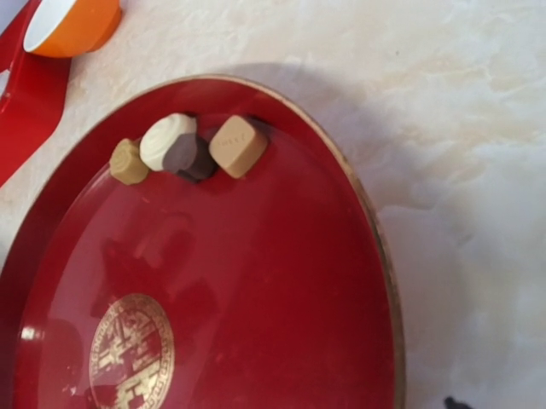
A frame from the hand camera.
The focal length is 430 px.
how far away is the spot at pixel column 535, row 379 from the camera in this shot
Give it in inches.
Around 4.4 inches
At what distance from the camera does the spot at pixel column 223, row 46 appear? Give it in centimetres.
Around 26.4 centimetres
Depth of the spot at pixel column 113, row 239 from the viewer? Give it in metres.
Around 0.258 metres
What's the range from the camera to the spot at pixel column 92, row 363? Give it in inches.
Around 9.0 inches
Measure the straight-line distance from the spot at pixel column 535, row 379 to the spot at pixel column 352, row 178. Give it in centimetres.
Around 8.5 centimetres
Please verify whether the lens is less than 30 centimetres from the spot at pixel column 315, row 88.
Yes
